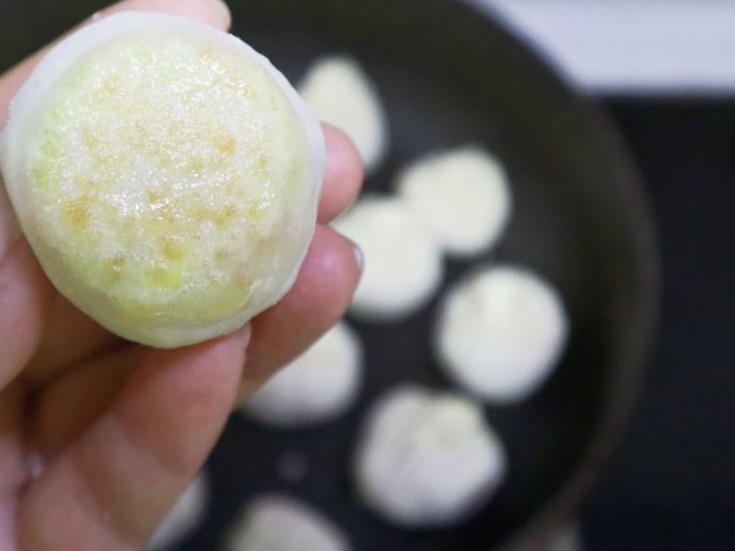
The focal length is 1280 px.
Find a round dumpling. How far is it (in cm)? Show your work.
Pixel: (164, 177)
Opposite edges: (74, 33), (252, 315)
Apparent size = √((252 - 74)² + (315 - 33)²) = 333 px
True size ≈ 4.9 cm
Distance from the camera = focal length · true size / apparent size = 1280 · 4.9 / 333 = 18.8 cm
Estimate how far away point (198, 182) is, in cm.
18.6
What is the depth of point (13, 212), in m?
0.194
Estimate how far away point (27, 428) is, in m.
0.248
